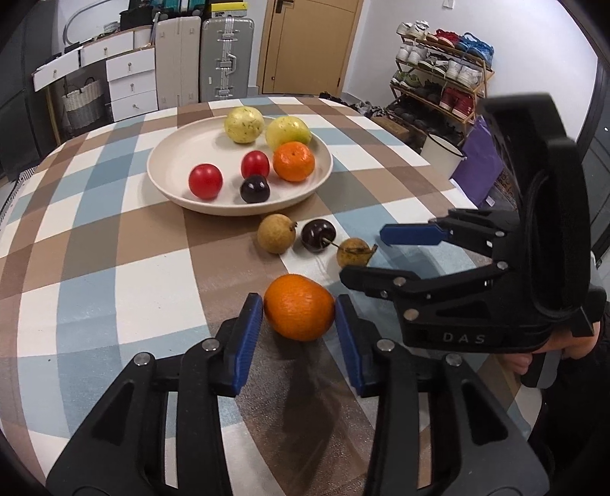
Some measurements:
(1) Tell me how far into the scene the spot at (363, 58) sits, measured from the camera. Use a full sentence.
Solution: Relative to the camera, the spot at (363, 58) sits at a depth of 211.4 centimetres.
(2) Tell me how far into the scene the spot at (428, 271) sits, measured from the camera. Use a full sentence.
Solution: Relative to the camera, the spot at (428, 271) sits at a depth of 22.8 centimetres.
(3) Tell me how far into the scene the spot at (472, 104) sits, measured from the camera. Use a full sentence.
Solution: Relative to the camera, the spot at (472, 104) sits at a depth of 109.2 centimetres.
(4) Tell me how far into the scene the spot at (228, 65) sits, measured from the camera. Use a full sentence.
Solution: Relative to the camera, the spot at (228, 65) sits at a depth of 129.2 centimetres.
